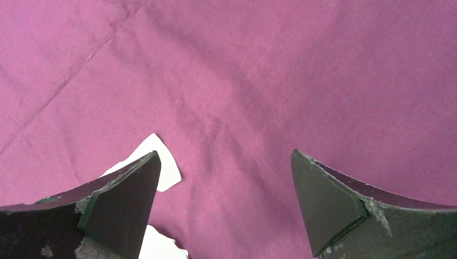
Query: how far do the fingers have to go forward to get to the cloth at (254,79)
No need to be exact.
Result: About 11 cm, forward only.
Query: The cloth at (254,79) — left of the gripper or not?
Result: Nope
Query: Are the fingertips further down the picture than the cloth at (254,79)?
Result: Yep.
